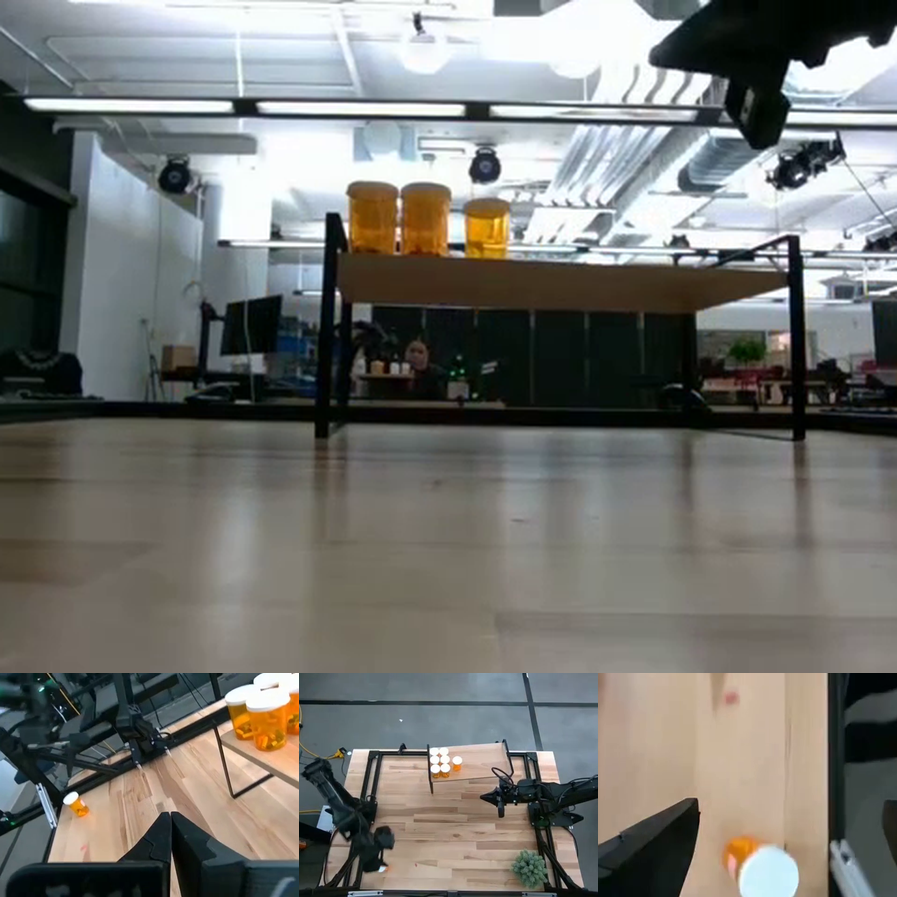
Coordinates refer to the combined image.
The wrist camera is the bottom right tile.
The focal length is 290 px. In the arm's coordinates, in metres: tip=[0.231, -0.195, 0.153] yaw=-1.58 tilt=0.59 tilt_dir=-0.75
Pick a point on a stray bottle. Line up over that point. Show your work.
Stray bottle: at (761, 874)
Where the gripper would land: (703, 796)
Gap right in the image ≈ 0.035 m
Gap up in the image ≈ -0.059 m
Image right, in the arm's axes = (cos(yaw), sin(yaw)) = (cos(-1.58), sin(-1.58)) = (-0.009, -1.000)
Image up, in the arm's axes = (-sin(yaw), cos(yaw)) = (1.000, -0.009)
Move = gap right · image right + gap up · image up = 0.035 · (-0.009, -1.000) + (-0.059) · (1.000, -0.009) = (-0.059, -0.034) m
Goal = tip + move = (0.231, -0.195) + (-0.059, -0.034) = (0.172, -0.229) m
Distance to move = √((-0.059)² + (-0.034)²) = 0.068 m
Lined up to begin with (within 0.02 m)? 0.068 ≥ 0.02, so no
